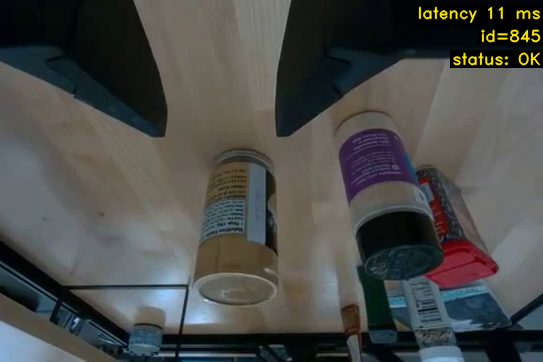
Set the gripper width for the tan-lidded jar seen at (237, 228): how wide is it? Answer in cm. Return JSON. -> {"answer_cm": 5.5}
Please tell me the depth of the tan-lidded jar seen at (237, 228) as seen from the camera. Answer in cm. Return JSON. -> {"answer_cm": 22.4}
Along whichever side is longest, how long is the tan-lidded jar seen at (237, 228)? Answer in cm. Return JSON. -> {"answer_cm": 12.1}
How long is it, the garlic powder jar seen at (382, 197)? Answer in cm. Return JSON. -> {"answer_cm": 11.5}
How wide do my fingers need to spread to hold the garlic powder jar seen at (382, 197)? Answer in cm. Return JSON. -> {"answer_cm": 4.3}
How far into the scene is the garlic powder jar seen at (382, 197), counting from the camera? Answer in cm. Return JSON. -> {"answer_cm": 18.6}
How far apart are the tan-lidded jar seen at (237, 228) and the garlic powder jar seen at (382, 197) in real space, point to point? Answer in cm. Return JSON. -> {"answer_cm": 9.6}
